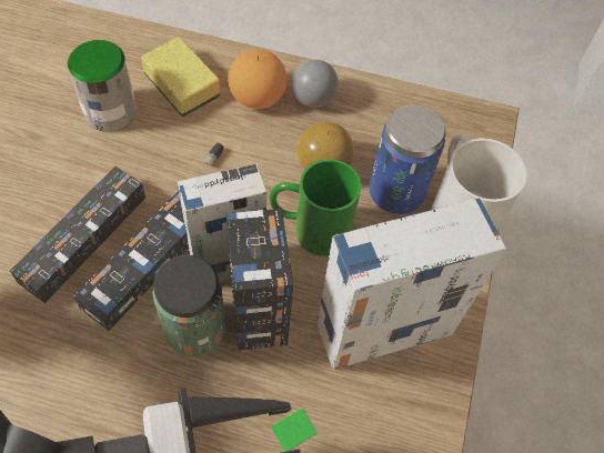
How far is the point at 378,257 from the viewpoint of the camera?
0.677m

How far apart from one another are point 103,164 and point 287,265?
1.241 ft

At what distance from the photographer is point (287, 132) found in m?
1.021

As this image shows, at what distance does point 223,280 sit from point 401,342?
0.756 feet

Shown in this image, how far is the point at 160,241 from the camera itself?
883 millimetres

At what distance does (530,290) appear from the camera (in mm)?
1814

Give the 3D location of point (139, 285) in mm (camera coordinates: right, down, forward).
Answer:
(-195, 71, 860)

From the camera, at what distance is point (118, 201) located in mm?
908

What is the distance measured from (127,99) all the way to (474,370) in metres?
0.568

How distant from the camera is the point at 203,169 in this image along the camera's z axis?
98.3cm

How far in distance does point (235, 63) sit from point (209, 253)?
30.3cm

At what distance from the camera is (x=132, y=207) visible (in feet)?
3.072

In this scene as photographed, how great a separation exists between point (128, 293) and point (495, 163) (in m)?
0.479

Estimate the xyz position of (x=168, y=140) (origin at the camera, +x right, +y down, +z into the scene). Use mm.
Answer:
(-187, -120, 1004)

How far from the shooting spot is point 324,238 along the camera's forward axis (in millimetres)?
885

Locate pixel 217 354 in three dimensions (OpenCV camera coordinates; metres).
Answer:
(-0.101, 0.152, 0.852)

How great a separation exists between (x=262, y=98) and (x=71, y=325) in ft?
1.287

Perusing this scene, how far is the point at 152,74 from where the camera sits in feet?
3.380
